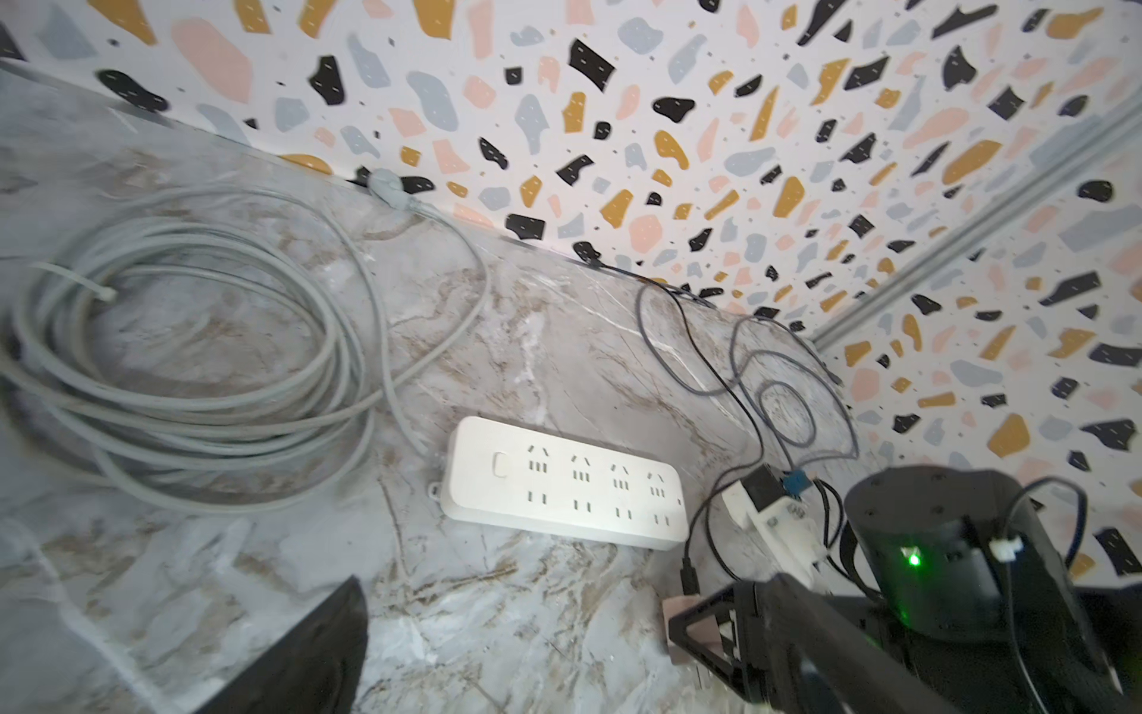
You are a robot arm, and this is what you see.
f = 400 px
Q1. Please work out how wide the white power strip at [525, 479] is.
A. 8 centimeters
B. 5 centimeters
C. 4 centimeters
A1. A

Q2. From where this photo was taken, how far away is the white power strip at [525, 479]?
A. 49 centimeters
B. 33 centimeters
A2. B

